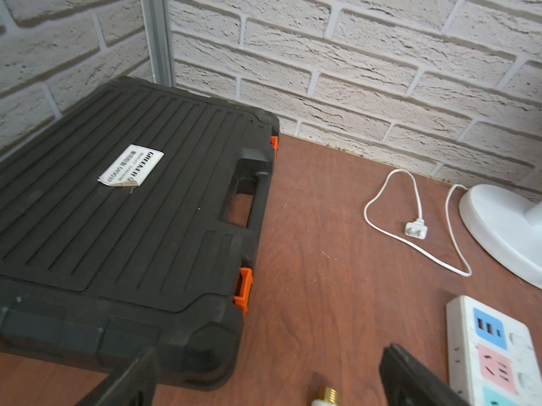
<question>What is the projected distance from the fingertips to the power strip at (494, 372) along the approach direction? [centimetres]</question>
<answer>About 8 cm along the axis.</answer>
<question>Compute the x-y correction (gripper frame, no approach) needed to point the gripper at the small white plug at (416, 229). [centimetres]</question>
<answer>Move 22 cm right and 10 cm down.</answer>
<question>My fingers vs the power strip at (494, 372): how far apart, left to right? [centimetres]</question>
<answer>22 cm right, roughly.</answer>
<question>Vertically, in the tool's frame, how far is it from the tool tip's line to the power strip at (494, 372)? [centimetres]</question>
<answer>That's 15 cm down, gripper frame.</answer>
